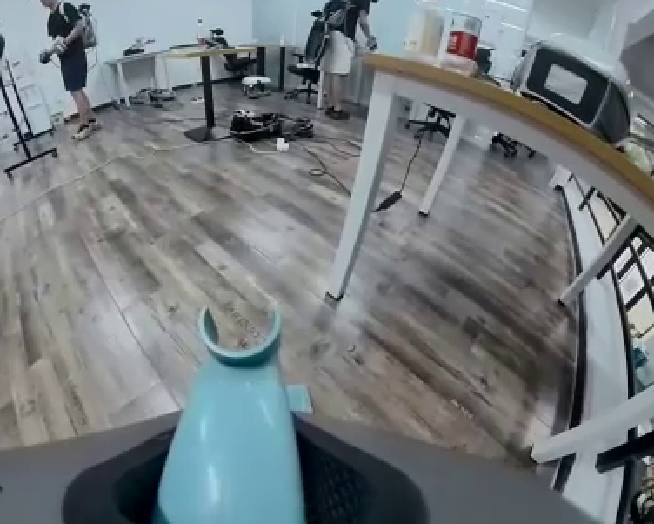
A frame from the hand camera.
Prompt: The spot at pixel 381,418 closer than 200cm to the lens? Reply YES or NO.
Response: YES

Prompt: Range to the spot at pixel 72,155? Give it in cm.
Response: 167.9cm

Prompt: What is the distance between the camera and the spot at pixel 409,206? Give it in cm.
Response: 165.2cm

